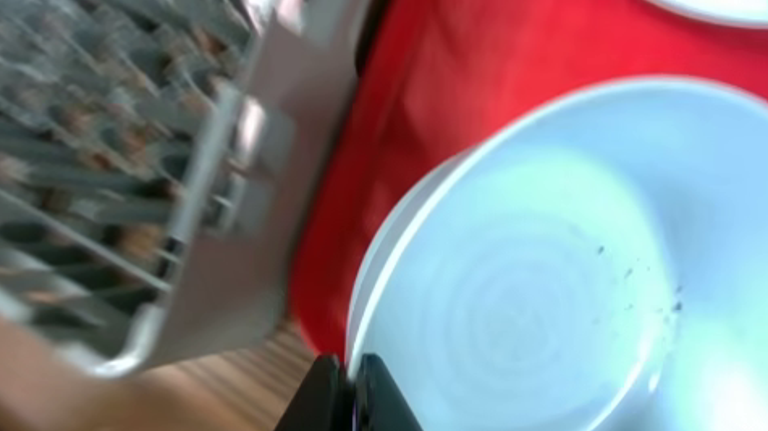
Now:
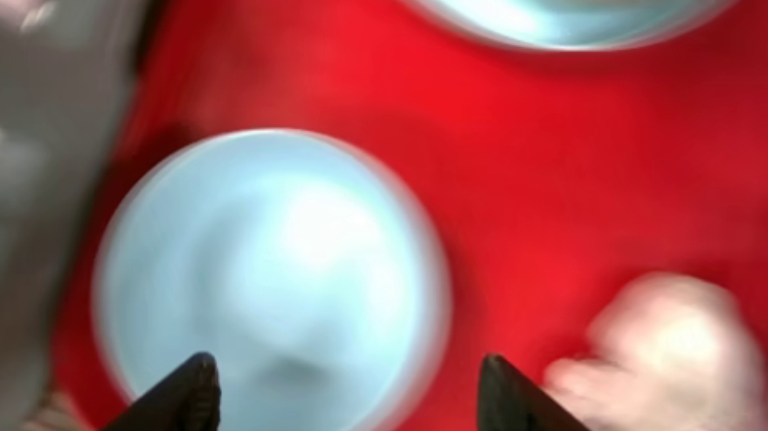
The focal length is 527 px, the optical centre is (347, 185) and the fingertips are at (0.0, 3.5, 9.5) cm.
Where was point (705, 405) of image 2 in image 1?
out of view
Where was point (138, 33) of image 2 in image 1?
[360, 37]
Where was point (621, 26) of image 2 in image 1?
out of view
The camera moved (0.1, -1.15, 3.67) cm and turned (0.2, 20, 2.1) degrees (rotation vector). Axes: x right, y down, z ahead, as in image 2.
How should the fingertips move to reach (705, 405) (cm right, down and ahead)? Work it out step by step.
Match in image 1: out of view, so can't triangulate
Depth by eye ~ 21.4 cm
Right of the camera ~ 14.8 cm
Down from the camera ~ 9.1 cm
Offset = (right, down, depth) - fingertips = (14.8, 9.1, 21.4) - (0.0, 3.5, 9.5) = (14.8, 5.6, 11.9) cm
Would closing now pinch that exact spot? no
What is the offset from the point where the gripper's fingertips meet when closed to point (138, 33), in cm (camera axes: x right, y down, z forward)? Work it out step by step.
Match in image 1: (360, 37)
Lens distortion: small, but the parallax is too slight for a reliable depth
Depth by eye ~ 21.9 cm
Right of the camera = (x - centre x) * depth / focal length = (138 - 347) * 21.9 / 527 = -8.7 cm
Down from the camera = (y - centre y) * depth / focal length = (33 - 185) * 21.9 / 527 = -6.3 cm
Offset = (right, down, depth) - fingertips = (-8.7, -6.3, 21.9) - (0.0, 3.5, 9.5) = (-8.7, -9.8, 12.4) cm
Would closing now pinch that exact spot? no
